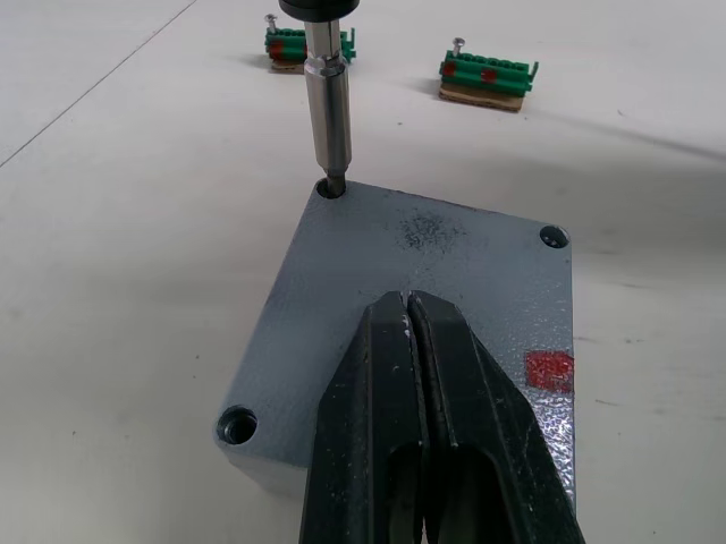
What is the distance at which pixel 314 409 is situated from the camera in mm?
91

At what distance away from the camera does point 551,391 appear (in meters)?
0.096

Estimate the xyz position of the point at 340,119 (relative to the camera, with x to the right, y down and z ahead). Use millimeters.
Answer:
(-5, -35, 102)

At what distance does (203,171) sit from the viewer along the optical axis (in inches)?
7.79

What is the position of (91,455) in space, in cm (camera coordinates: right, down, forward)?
(-8.2, 5.5, 13.2)

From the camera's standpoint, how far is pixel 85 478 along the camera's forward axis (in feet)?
0.420

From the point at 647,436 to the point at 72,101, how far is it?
0.941 feet

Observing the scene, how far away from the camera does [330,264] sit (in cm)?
11.1

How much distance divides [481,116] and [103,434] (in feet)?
0.701

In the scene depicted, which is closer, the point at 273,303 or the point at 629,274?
the point at 273,303

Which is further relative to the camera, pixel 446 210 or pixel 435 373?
pixel 446 210

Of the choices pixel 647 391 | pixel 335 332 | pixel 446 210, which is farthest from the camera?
pixel 647 391

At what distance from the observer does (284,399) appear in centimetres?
9.2

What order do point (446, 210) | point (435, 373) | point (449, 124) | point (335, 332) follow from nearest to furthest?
point (435, 373) → point (335, 332) → point (446, 210) → point (449, 124)

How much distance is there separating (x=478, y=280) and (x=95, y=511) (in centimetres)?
12.3

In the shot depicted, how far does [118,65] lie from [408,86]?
0.159 meters

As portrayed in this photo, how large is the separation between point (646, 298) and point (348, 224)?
0.126 metres

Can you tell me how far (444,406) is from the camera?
0.063m

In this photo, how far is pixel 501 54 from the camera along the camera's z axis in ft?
0.853

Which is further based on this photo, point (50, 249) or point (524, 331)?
point (50, 249)

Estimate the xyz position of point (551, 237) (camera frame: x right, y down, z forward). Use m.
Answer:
(0.050, -0.009, 0.119)

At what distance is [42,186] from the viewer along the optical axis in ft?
0.624
